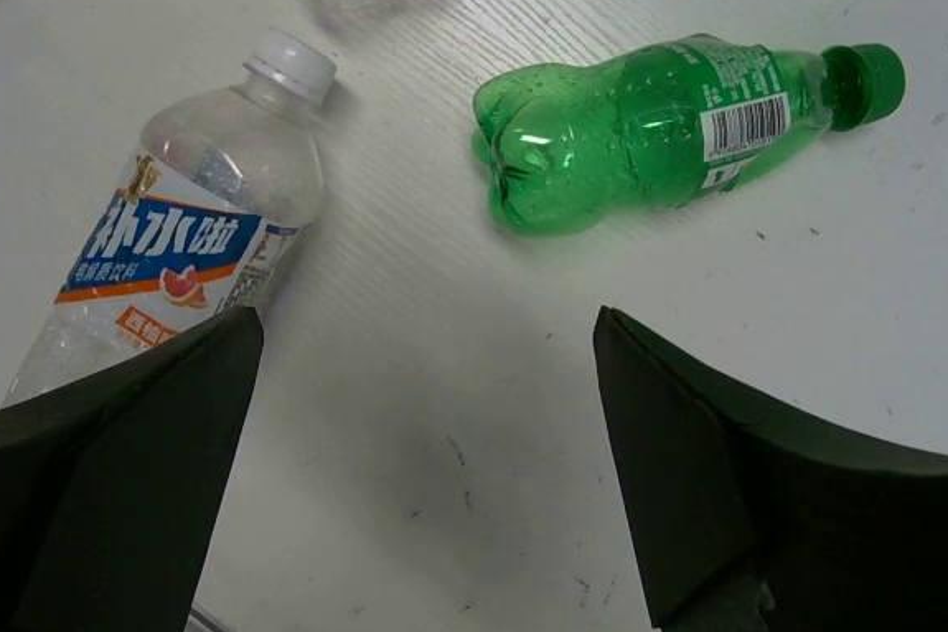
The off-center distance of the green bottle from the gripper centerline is 7.7 cm to the right.
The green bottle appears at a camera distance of 20.9 cm.
